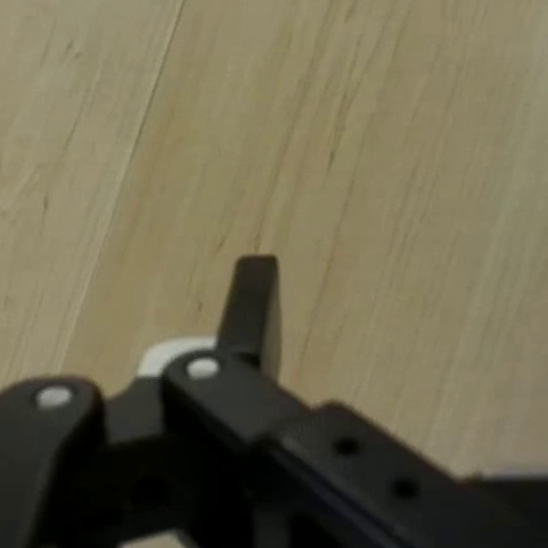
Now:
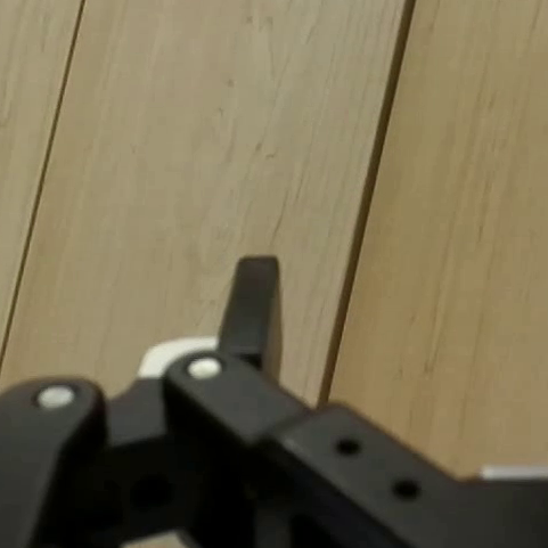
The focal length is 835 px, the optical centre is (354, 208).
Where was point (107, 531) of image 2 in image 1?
on the gripper
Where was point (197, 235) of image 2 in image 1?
[3, 140]
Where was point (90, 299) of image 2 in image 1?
out of view
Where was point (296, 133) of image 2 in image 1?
[104, 28]
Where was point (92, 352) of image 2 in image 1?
out of view
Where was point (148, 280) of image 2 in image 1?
out of view
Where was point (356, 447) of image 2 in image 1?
on the gripper
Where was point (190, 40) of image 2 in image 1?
out of view
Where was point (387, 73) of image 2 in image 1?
out of view
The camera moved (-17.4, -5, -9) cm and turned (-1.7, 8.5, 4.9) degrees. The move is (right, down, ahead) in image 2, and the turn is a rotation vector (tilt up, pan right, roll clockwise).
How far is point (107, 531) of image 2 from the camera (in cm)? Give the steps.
Same point in image 1: it moves with the camera, so can't triangulate
Depth by eye: about 11.1 cm
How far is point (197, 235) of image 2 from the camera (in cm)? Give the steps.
Same point in image 1: (3, 140)
Lens distortion: small
Without the rotation = (3, 140) rotated by (1.7, -8.5, -4.9) degrees = (-161, 147)
Shift in x = -161 - 197 = -358 px
Pixels from centre = -161 - 354 = -515 px
Depth = (focal length * move right - pixels from centre * move ahead) / shift = (835 * (-17.4) - (-515) * (-9)) / (-358) = (-14529 - 4635) / (-358) = -19164 / (-358) = 53.5 cm
